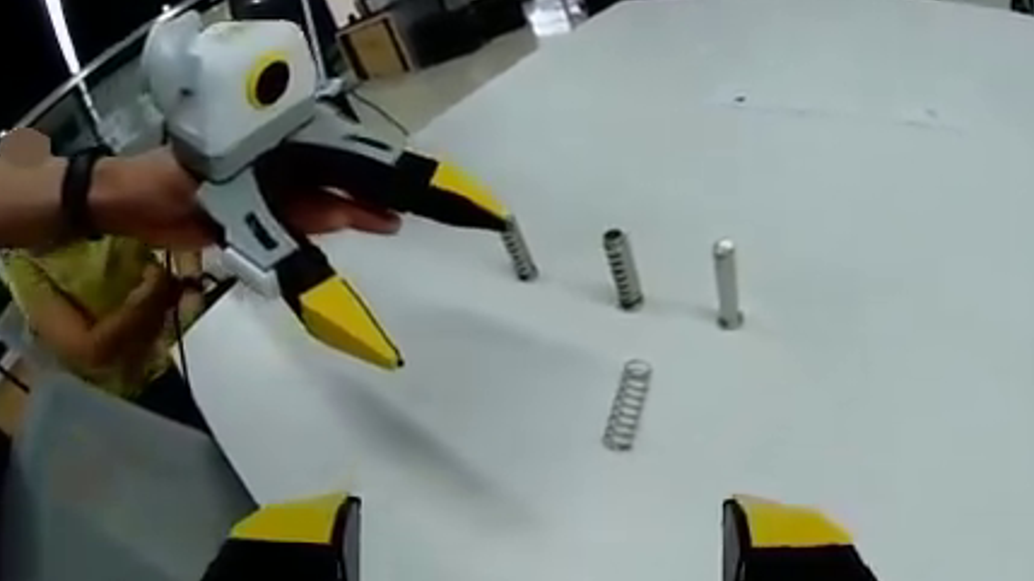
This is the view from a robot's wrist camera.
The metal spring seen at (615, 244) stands 6 cm high.
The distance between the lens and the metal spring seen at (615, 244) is 30 cm.
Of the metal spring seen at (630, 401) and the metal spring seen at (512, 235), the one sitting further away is the metal spring seen at (512, 235).
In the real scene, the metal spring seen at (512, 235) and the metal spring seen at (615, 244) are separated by 9 cm, point to point.
